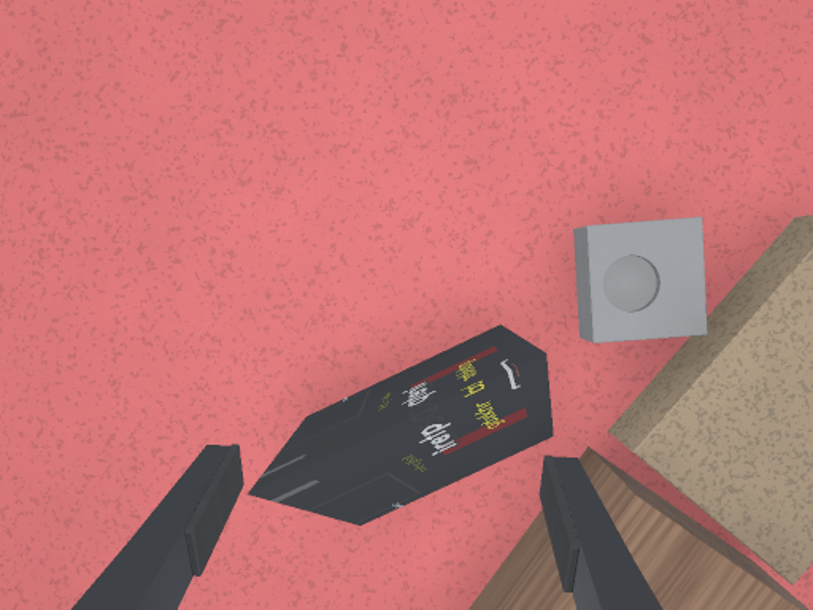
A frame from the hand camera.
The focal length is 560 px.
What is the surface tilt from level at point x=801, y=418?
Approximately 0°
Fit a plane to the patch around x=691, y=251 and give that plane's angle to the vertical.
Approximately 90°
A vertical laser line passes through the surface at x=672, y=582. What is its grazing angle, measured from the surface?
Approximately 90°
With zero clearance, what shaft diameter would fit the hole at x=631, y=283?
Approximately 3.0 cm
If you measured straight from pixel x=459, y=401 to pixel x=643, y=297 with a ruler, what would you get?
Approximately 14.1 cm
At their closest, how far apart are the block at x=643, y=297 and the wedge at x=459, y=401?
Approximately 3.8 cm
